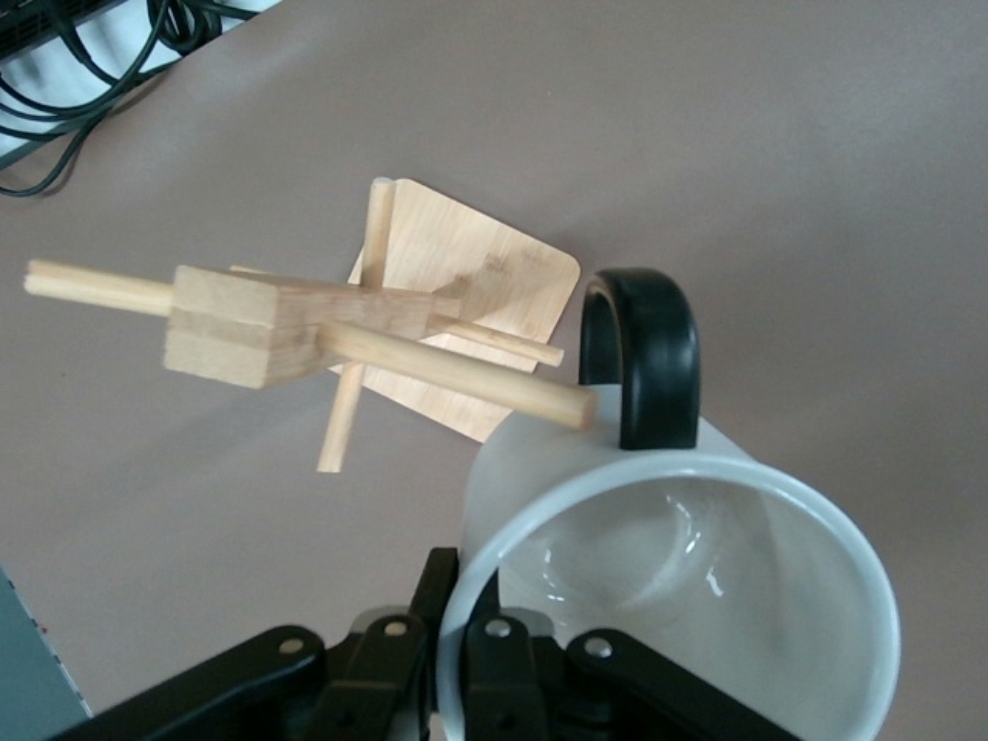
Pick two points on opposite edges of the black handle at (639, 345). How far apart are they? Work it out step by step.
Physical size: about 3.9 cm
Edge pixels: (639, 269), (639, 448)
Size in the image = 448 - 269 = 179 px
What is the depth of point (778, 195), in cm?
44.7
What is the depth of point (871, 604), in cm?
12.5
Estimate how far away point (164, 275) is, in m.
0.48
